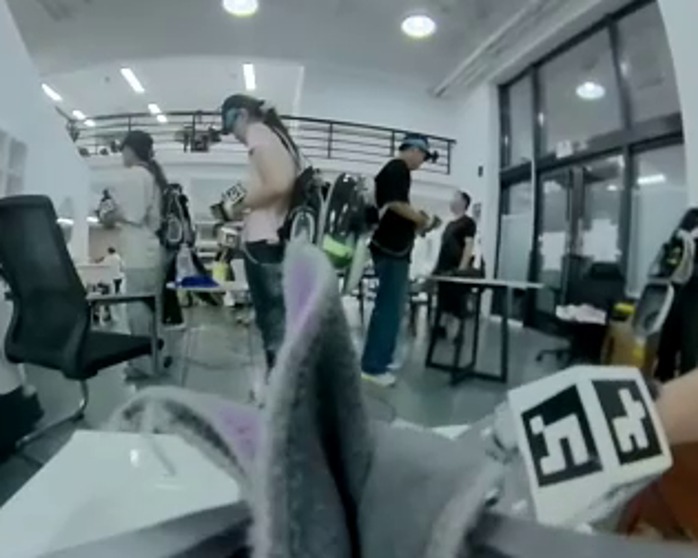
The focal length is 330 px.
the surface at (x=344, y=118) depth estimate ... 633.0 centimetres
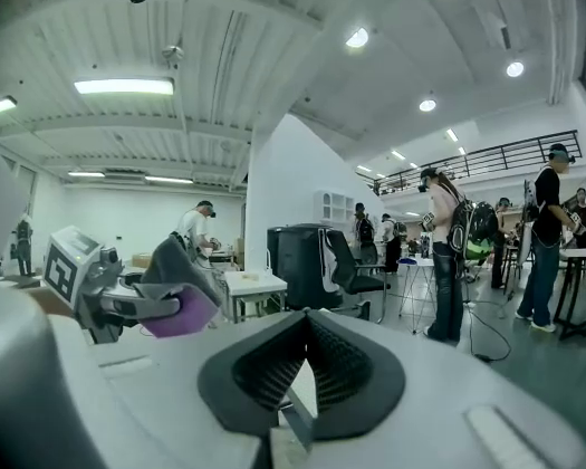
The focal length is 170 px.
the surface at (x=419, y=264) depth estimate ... 130.3 centimetres
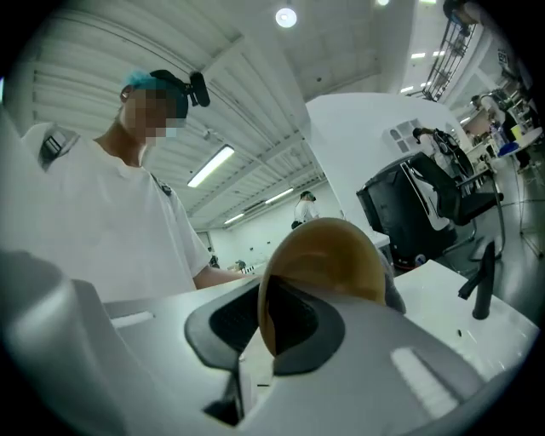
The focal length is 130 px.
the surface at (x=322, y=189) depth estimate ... 458.4 centimetres
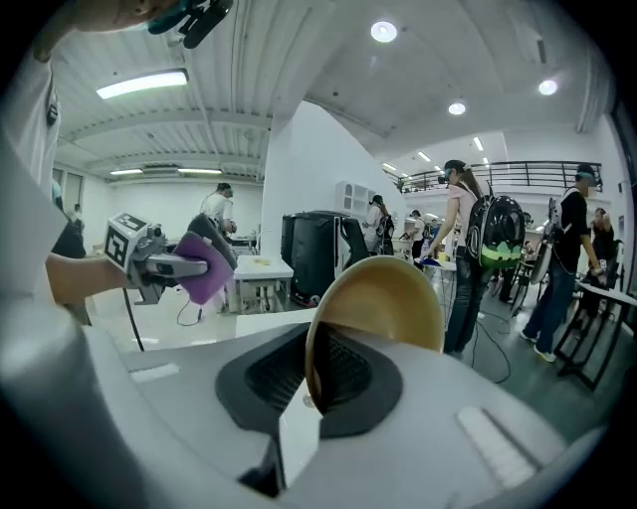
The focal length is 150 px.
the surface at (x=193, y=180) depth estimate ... 354.5 centimetres
